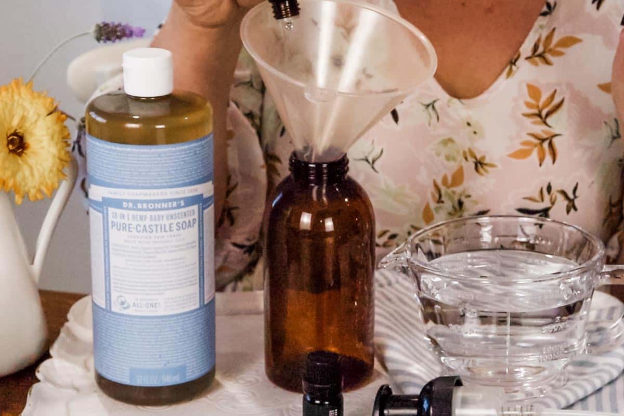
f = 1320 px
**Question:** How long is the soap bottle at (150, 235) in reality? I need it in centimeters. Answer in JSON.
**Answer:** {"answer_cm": 22.5}

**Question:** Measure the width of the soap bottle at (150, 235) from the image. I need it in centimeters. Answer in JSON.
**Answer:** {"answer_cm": 7.7}

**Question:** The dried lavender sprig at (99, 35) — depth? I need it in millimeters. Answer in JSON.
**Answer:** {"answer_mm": 1106}

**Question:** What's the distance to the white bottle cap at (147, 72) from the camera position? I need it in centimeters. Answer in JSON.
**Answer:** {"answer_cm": 81.3}

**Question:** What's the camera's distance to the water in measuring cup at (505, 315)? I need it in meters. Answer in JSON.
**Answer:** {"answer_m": 0.839}

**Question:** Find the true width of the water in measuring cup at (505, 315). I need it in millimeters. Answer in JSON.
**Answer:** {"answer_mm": 104}

